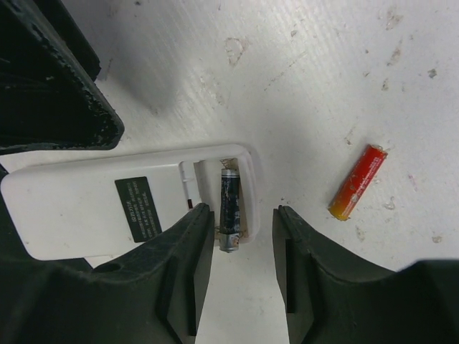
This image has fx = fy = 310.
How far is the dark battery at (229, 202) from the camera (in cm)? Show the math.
True size ≈ 4.2 cm
Opposite edges: (229, 168), (229, 251)
Size in pixels = 251 − 168 = 83 px
Distance = focal length × true size ÷ size in pixels = 310 × 4.2 ÷ 83 = 15.7 cm
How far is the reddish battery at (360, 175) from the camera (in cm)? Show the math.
True size ≈ 4.3 cm
Opposite edges: (335, 216), (379, 146)
Size in pixels = √((379 − 335)² + (216 − 146)²) = 83 px
Distance = focal length × true size ÷ size in pixels = 310 × 4.3 ÷ 83 = 16.1 cm
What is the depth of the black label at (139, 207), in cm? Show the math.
True size ≈ 1.6 cm
Opposite edges: (125, 212), (154, 203)
Size in pixels = √((154 − 125)² + (212 − 203)²) = 30 px
Distance = focal length × true size ÷ size in pixels = 310 × 1.6 ÷ 30 = 16.5 cm
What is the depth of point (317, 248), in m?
0.090
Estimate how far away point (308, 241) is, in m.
0.097
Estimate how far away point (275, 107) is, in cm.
15.7
